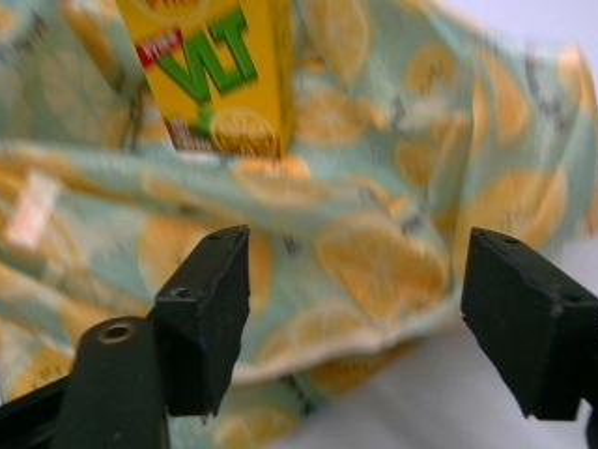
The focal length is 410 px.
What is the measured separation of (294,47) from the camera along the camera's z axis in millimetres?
265

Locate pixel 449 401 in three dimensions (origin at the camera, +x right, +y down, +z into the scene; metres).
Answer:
(0.059, 0.069, 0.154)

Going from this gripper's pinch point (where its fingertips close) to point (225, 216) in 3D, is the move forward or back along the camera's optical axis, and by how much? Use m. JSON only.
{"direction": "forward", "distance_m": 0.019}

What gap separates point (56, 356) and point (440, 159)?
15.3 centimetres

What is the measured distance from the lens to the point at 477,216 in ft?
0.418

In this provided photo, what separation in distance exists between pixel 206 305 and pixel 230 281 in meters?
0.014

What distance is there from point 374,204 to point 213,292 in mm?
70

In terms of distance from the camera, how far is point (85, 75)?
198mm

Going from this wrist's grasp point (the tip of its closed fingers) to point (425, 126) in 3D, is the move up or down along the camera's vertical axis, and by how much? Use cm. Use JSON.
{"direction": "up", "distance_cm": 4.3}

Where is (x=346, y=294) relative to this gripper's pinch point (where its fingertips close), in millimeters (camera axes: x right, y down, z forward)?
(2, 14, 17)

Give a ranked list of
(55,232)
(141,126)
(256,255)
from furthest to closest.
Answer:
(141,126) → (256,255) → (55,232)

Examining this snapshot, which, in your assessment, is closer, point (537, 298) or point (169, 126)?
point (537, 298)

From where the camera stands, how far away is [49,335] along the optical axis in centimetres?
13.3

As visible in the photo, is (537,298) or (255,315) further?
(255,315)

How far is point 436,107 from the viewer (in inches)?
6.08

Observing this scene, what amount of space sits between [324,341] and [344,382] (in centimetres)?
4.5

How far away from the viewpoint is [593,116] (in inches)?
4.73

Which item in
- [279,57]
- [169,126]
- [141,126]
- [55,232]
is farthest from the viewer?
[141,126]

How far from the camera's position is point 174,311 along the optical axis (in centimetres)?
6.9

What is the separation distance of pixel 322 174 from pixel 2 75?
141mm

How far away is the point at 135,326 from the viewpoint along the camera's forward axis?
6.8 cm

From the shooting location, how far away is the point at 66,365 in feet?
0.490

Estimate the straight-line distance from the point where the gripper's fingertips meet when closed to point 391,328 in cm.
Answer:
2.4

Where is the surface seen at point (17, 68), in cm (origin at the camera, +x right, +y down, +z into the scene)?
(-10.9, -6.1, 16.1)

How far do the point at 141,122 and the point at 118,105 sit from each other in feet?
0.087

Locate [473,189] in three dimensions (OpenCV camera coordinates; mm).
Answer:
(55, -11, 126)

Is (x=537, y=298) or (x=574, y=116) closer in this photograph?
(x=537, y=298)
